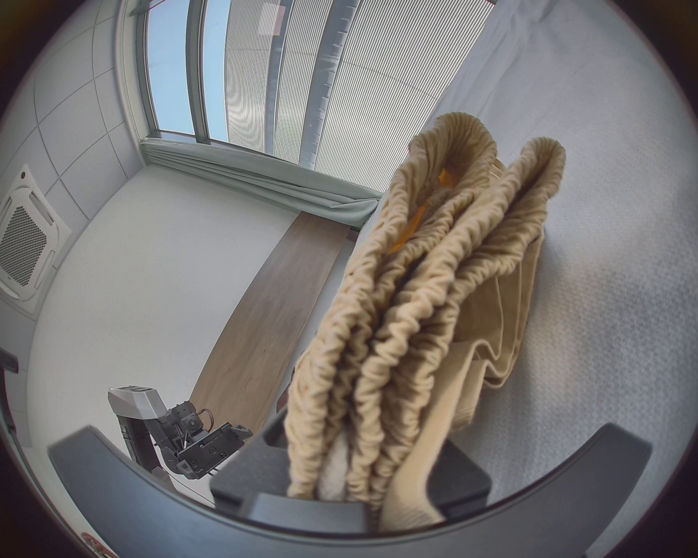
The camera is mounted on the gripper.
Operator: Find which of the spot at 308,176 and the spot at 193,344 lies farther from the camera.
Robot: The spot at 308,176.
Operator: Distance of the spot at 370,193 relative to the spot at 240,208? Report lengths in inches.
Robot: Roughly 38.5 inches.
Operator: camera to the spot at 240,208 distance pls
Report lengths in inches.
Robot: Roughly 49.7 inches.
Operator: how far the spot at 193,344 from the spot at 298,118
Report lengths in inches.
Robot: Roughly 55.7 inches.
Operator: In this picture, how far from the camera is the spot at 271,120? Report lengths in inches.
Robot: Roughly 36.5 inches.
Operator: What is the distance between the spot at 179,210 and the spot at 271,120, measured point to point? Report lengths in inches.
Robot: Roughly 38.5 inches.
